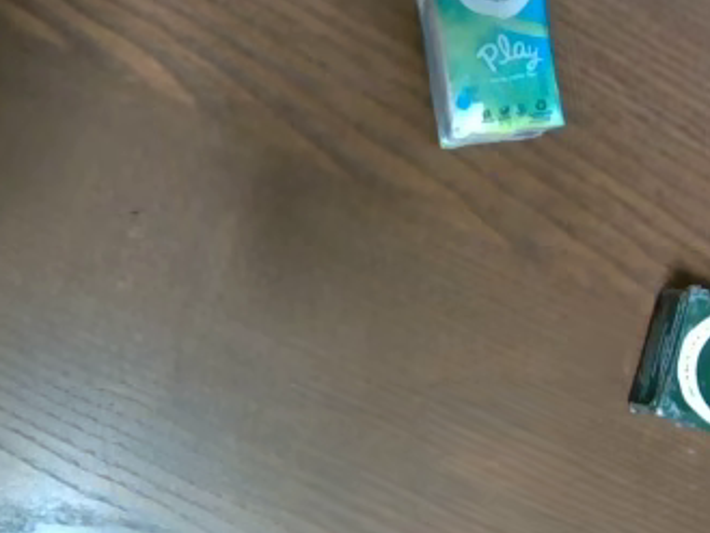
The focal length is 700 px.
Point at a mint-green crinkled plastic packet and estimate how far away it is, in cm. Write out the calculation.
Pixel: (495, 89)
Endpoints: (428, 61), (548, 43)
Size in pixels = √((548 − 428)² + (61 − 43)²) = 121 px
True size ≈ 5.1 cm
Depth = focal length × true size ÷ size in pixels = 700 × 5.1 ÷ 121 = 29.5 cm
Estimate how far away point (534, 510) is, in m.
0.341
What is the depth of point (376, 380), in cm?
33.0
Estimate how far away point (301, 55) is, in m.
0.321
